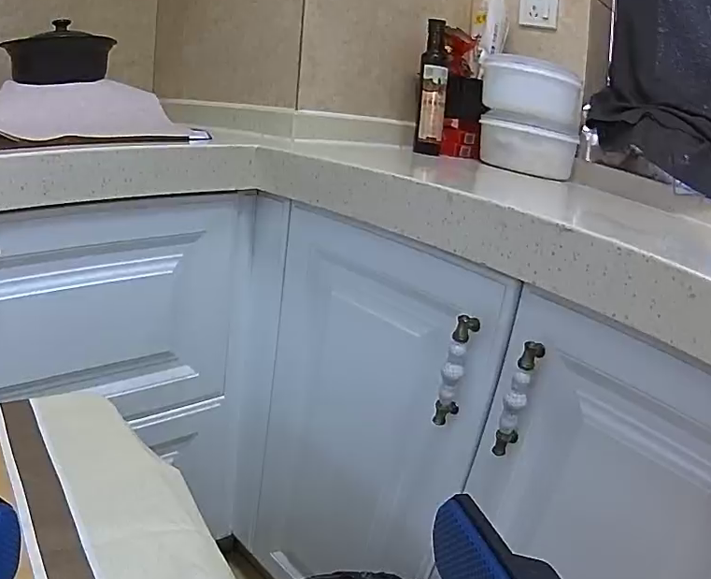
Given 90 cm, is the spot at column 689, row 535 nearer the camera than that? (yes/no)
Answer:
Yes
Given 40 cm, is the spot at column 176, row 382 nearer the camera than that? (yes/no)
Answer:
No
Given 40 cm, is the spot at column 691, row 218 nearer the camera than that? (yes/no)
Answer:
No
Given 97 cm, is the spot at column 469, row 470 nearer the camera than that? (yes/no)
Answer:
Yes
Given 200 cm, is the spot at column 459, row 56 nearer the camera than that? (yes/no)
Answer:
Yes
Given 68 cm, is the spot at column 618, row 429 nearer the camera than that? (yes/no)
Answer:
Yes
